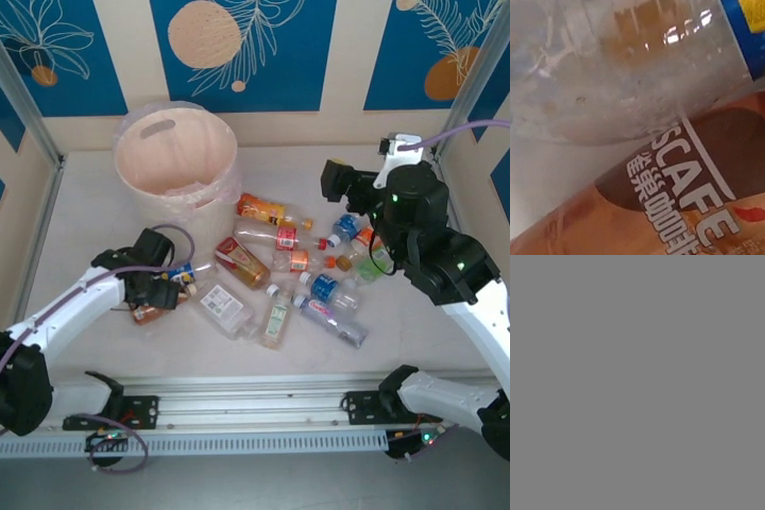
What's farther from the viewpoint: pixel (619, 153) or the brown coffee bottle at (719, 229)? pixel (619, 153)
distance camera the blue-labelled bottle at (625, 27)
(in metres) 0.106 metres
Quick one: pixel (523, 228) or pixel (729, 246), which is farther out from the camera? pixel (523, 228)
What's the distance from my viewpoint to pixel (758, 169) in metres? 0.110 metres
